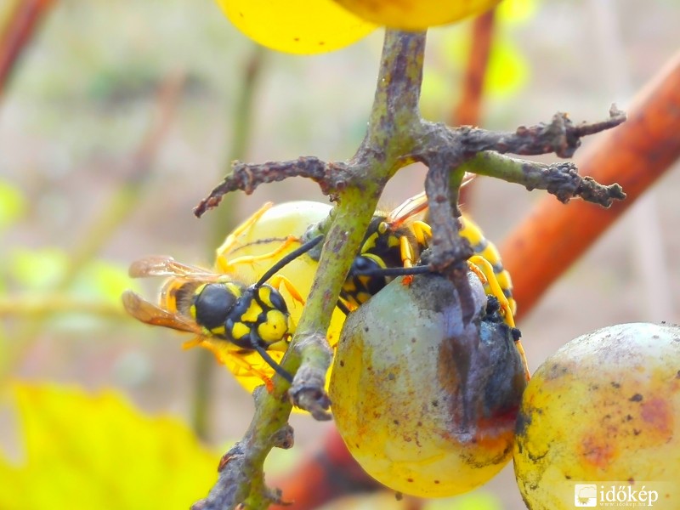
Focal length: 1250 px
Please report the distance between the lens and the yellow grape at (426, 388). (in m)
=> 0.085 m
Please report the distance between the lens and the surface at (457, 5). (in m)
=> 0.067 m
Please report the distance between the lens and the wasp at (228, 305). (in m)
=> 0.107 m
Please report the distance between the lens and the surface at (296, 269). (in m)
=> 0.100 m
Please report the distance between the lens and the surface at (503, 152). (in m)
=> 0.078 m
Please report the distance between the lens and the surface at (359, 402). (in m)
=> 0.087 m
